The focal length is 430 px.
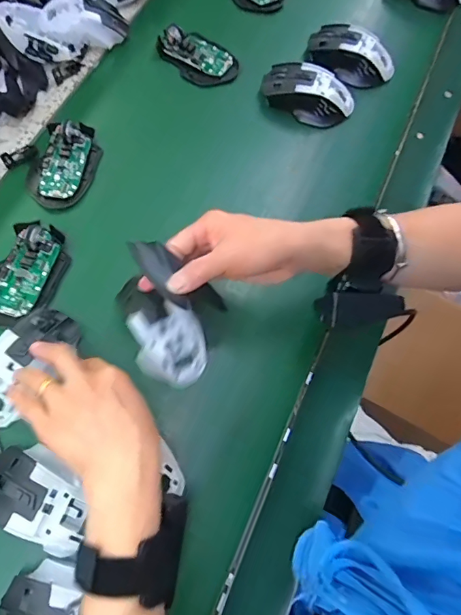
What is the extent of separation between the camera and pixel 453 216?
371mm

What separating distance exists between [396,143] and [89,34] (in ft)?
1.43

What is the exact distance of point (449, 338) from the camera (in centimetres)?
64.7

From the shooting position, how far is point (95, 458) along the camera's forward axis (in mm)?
282

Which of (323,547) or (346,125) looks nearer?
(323,547)

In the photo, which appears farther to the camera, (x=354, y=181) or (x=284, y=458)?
(x=354, y=181)

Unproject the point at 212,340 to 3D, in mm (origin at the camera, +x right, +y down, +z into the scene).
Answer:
(-23, 36, 484)

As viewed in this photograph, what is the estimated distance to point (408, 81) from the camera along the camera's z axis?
0.58 m

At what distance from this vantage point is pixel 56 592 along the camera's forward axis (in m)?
0.32

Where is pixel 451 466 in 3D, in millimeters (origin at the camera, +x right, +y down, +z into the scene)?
(128, 93, 277)

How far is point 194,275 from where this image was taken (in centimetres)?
34.0

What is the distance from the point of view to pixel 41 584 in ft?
1.08

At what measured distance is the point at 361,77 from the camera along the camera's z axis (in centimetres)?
55.0

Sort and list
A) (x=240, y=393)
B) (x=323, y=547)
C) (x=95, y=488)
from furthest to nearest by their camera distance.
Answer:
(x=240, y=393), (x=323, y=547), (x=95, y=488)

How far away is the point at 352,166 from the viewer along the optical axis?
604mm

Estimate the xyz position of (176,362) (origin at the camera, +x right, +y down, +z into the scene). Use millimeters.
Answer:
(-53, 51, 404)

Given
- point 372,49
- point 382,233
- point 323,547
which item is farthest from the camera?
point 372,49

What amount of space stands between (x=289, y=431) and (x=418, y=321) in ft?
1.09

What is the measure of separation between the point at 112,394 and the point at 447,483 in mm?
218

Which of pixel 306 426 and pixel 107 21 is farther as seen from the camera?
pixel 107 21

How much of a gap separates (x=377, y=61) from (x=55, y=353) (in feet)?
1.71

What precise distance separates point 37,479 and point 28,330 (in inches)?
5.10

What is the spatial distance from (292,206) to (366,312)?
296 mm
